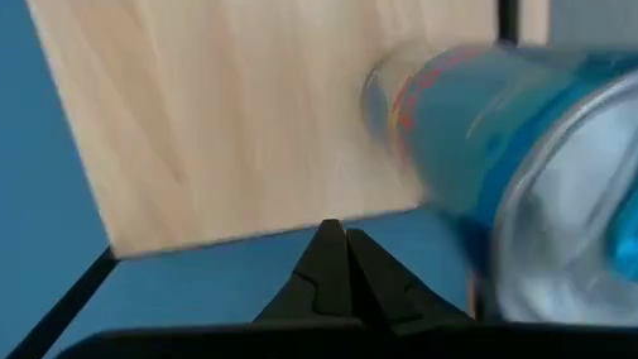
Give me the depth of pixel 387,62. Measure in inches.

7 in.

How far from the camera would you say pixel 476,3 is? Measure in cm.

18 cm.

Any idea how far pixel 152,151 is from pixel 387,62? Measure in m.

0.11 m.

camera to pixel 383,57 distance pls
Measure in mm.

184 mm.

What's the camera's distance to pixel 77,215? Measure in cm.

24 cm.

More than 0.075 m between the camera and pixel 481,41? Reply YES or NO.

YES.

